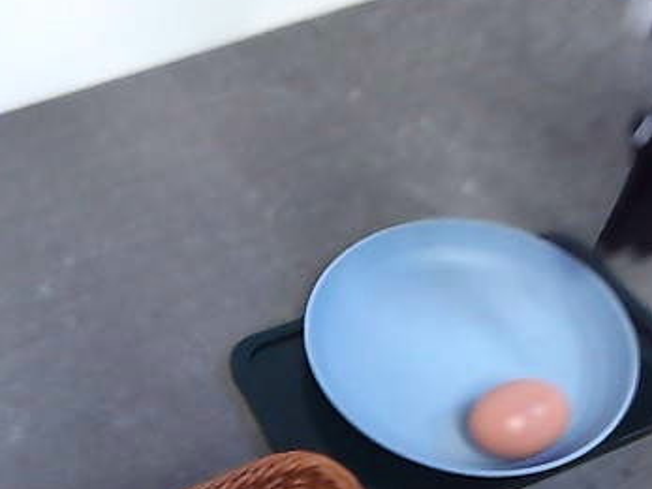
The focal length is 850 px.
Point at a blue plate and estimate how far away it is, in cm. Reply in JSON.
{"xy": [434, 313], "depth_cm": 59.5}
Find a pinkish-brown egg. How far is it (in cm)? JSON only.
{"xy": [519, 418], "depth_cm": 49.4}
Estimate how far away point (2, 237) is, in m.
0.678
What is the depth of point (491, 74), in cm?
77.9
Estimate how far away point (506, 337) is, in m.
0.578
